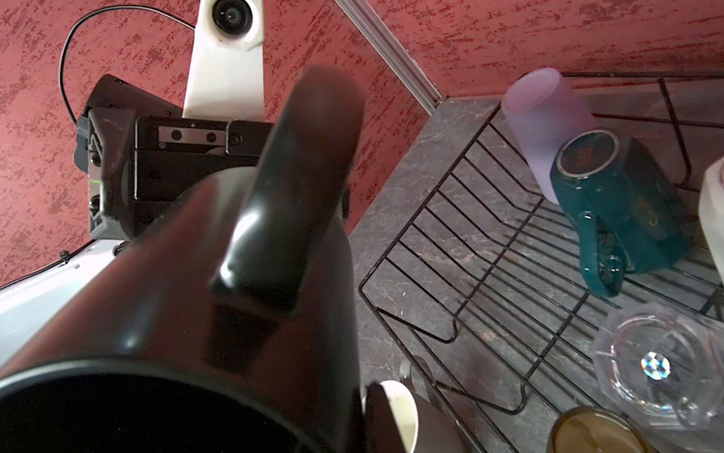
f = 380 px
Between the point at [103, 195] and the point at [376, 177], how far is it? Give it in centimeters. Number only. 74.9
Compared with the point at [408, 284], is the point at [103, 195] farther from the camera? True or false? False
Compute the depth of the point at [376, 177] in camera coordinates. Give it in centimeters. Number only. 87.1
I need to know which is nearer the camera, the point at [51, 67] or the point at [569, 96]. point at [569, 96]
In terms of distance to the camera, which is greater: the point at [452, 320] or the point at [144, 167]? point at [452, 320]
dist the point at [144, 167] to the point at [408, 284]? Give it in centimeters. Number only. 44.6
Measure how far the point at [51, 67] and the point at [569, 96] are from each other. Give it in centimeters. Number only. 73.0
